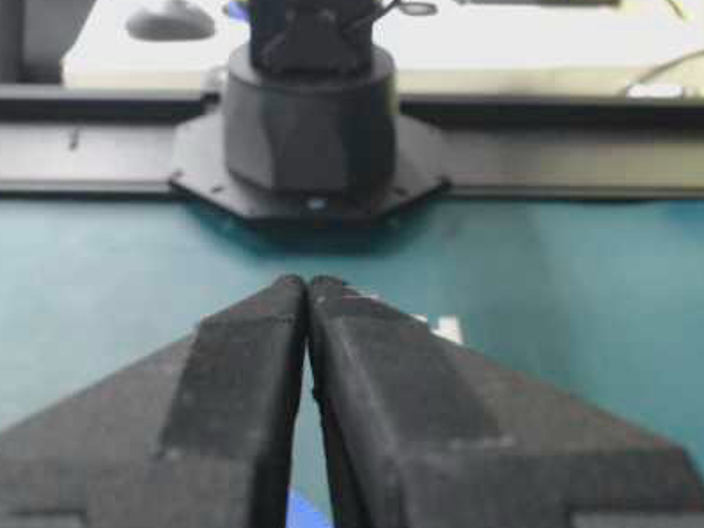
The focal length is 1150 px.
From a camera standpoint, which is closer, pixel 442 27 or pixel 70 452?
pixel 70 452

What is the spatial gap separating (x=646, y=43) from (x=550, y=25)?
98mm

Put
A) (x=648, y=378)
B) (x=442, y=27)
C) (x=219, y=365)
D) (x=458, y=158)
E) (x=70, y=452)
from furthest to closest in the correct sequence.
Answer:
1. (x=442, y=27)
2. (x=458, y=158)
3. (x=648, y=378)
4. (x=219, y=365)
5. (x=70, y=452)

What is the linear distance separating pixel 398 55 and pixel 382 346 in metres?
1.00

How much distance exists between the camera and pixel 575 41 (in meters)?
1.16

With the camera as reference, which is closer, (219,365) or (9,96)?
(219,365)

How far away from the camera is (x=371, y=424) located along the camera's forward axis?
0.10 metres

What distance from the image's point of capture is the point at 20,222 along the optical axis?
79.4cm

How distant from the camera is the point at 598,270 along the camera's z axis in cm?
75.6

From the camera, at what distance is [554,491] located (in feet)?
0.29

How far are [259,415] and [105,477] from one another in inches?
0.65

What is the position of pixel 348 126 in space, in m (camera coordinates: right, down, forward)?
(-0.002, -0.091, 0.767)

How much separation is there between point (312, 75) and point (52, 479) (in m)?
0.69

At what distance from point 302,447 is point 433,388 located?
19.03 inches

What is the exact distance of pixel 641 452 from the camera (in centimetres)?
9.4

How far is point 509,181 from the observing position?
33.86 inches

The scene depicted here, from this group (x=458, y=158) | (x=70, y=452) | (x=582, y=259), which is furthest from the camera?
(x=458, y=158)

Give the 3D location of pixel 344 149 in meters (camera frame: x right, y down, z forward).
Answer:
(-0.005, -0.077, 0.773)

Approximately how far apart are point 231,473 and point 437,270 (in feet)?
2.16

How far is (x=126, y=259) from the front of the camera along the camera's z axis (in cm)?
75.1

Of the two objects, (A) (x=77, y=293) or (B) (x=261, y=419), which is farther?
(A) (x=77, y=293)

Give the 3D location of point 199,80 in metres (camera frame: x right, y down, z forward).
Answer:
(-0.140, -0.168, 1.052)

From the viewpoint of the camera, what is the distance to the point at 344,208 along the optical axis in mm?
782
